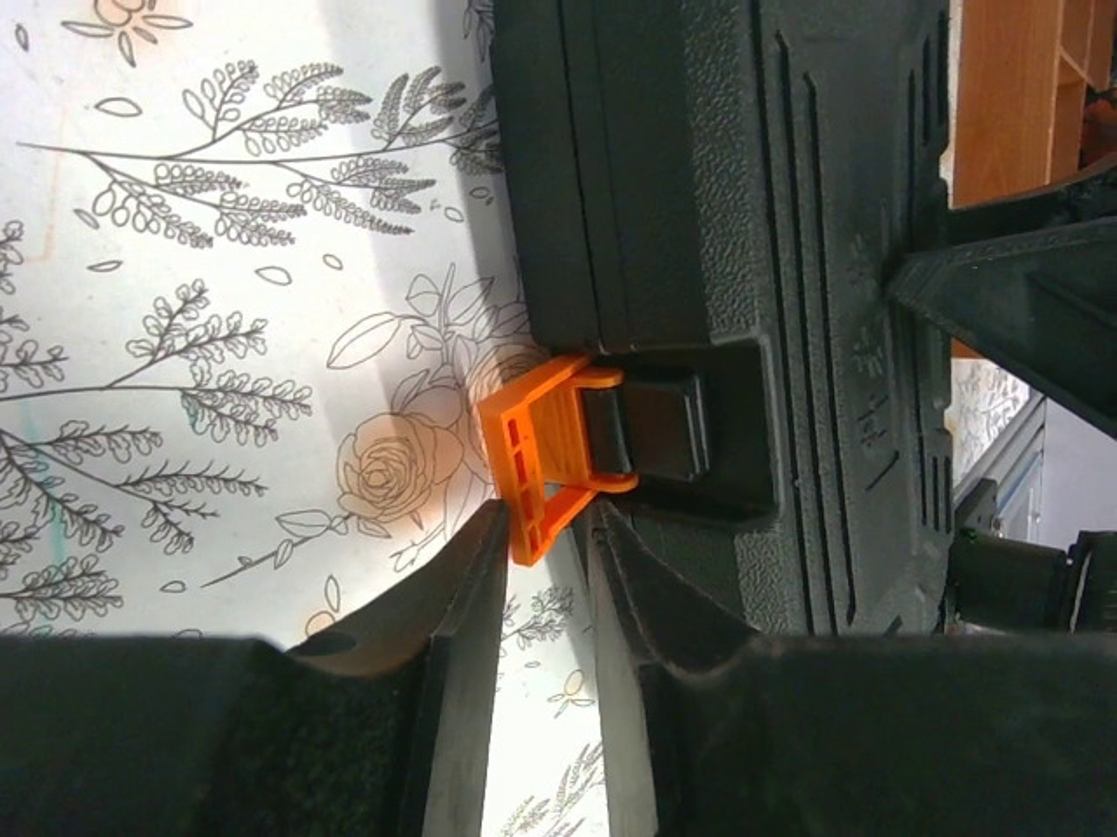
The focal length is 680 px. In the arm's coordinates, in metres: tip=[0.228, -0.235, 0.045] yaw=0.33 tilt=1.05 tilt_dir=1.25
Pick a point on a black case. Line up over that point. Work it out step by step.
Black case: pixel (723, 161)
Going straight down, the gripper lands at: (530, 509)
Error right in the image ~ 0.017 m
Error up in the image ~ 0.072 m
Image right, in the arm's axes = (cos(yaw), sin(yaw)) = (cos(0.33), sin(0.33)) = (0.946, 0.324)
Image up, in the arm's axes = (-sin(yaw), cos(yaw)) = (-0.324, 0.946)
Move = error right * image right + error up * image up = 0.017 * (0.946, 0.324) + 0.072 * (-0.324, 0.946) = (-0.007, 0.074) m
Target = tip + move = (0.228, -0.235) + (-0.007, 0.074) = (0.221, -0.161) m
Distance to move = sqrt((-0.007)**2 + 0.074**2) = 0.074 m
Lined up to begin with (within 0.02 m)? 0.074 >= 0.02, so no
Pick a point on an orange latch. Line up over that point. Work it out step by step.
Orange latch: pixel (548, 405)
Going straight down, the gripper lands at: (530, 509)
Error right in the image ~ 0.015 m
Error up in the image ~ 0.021 m
Image right, in the arm's axes = (cos(yaw), sin(yaw)) = (cos(0.33), sin(0.33)) = (0.946, 0.324)
Image up, in the arm's axes = (-sin(yaw), cos(yaw)) = (-0.324, 0.946)
Move = error right * image right + error up * image up = 0.015 * (0.946, 0.324) + 0.021 * (-0.324, 0.946) = (0.007, 0.025) m
Target = tip + move = (0.228, -0.235) + (0.007, 0.025) = (0.235, -0.210) m
Distance to move = sqrt(0.007**2 + 0.025**2) = 0.026 m
Lined up to begin with (within 0.02 m)? 0.026 >= 0.02, so no
